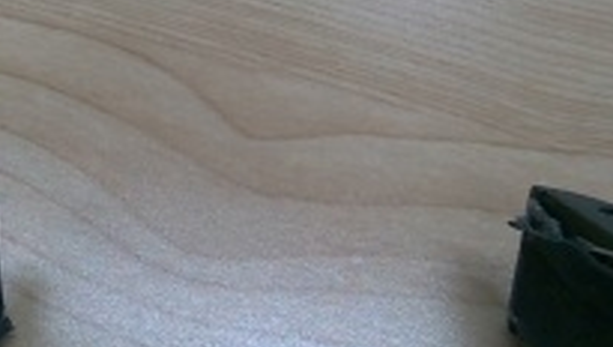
Of pixel (88, 294) and pixel (464, 115), the lower depth value goes to pixel (88, 294).
Pixel (219, 94) lies at roughly 14.4 centimeters from the camera.
Relative to the camera, pixel (82, 16) sits at a depth of 14.8 centimeters.
The direct distance between pixel (246, 64) and pixel (219, 94) works out to 1.0 centimeters.
